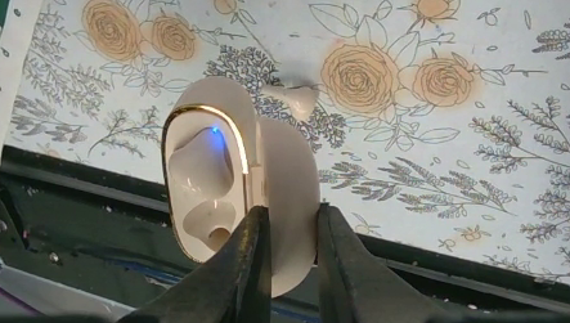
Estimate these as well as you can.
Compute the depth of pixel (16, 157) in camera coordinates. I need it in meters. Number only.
0.441
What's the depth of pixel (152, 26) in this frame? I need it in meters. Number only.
0.307
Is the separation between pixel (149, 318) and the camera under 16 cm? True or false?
True.
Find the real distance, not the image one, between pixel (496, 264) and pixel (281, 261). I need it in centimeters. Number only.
21.3
